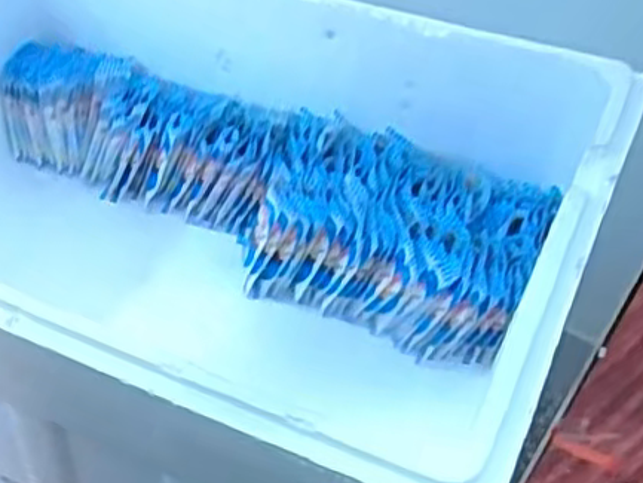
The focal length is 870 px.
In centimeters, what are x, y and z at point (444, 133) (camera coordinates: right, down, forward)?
(9.8, -8.7, 77.9)

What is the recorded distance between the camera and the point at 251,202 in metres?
0.822

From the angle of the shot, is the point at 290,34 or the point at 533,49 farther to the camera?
the point at 290,34

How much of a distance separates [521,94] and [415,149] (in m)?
0.115

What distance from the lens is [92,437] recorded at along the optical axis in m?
0.527

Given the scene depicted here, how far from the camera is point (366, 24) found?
74.8 centimetres

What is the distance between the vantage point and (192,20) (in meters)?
0.811

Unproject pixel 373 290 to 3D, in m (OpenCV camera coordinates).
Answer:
(0.041, 0.043, 0.757)

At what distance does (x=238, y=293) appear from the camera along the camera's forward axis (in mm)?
803

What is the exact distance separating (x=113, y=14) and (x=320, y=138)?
22.7 cm

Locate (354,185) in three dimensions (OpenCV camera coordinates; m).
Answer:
(0.024, -0.045, 0.769)

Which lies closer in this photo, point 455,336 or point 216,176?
point 455,336

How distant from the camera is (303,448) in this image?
0.447 m

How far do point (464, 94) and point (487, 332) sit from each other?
18.8cm

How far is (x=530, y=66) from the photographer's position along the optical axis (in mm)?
706

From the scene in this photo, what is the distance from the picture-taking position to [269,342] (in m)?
0.780

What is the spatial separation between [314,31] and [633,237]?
31.2 cm

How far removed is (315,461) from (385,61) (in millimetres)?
398

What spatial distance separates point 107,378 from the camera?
18.55 inches

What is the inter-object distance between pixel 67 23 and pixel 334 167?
291mm
